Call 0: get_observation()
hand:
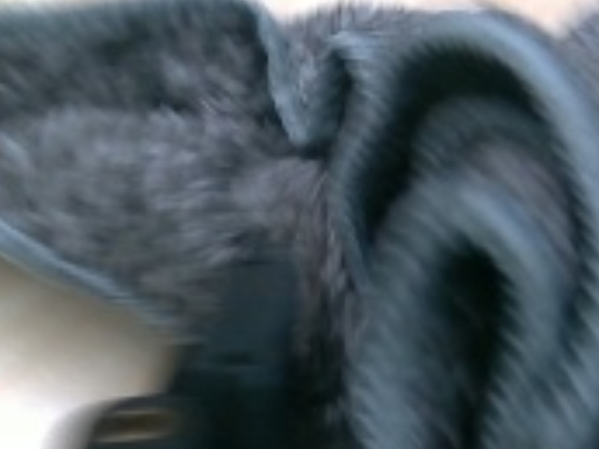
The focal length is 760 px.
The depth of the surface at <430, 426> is 0.088 m.
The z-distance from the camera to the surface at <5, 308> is 0.162 m.
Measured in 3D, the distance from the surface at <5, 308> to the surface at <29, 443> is 0.031 m.
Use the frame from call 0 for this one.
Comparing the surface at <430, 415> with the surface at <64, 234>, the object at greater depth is the surface at <64, 234>.
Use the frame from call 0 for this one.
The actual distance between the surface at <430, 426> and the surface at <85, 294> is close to 0.098 m.
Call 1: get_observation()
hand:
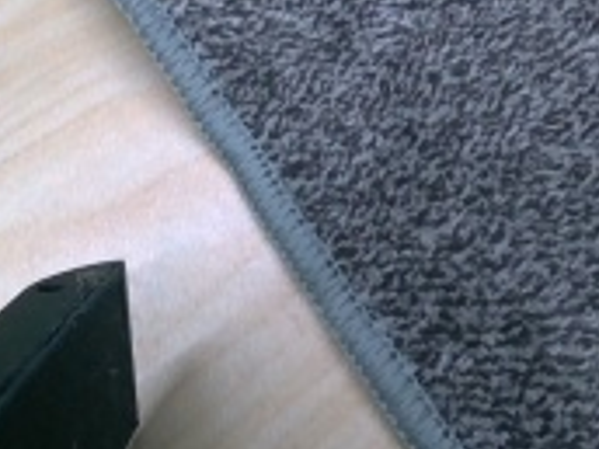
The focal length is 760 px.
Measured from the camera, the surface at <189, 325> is 0.112 m away.
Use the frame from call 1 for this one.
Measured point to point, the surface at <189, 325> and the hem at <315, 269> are 0.023 m apart.
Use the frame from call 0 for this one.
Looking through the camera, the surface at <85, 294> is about 0.164 m away.
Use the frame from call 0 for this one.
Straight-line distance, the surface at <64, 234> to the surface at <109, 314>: 0.024 m.
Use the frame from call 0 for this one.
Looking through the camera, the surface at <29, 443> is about 0.146 m away.
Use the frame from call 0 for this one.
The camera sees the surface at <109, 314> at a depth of 0.162 m.
